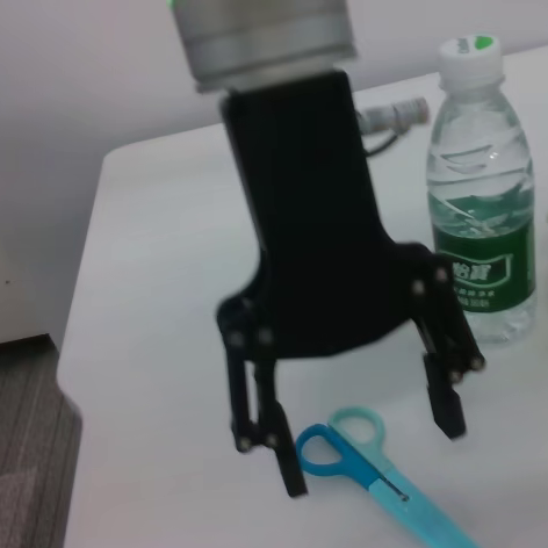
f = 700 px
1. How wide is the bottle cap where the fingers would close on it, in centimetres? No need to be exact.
~3 centimeters
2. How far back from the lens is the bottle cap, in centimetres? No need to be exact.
~34 centimeters
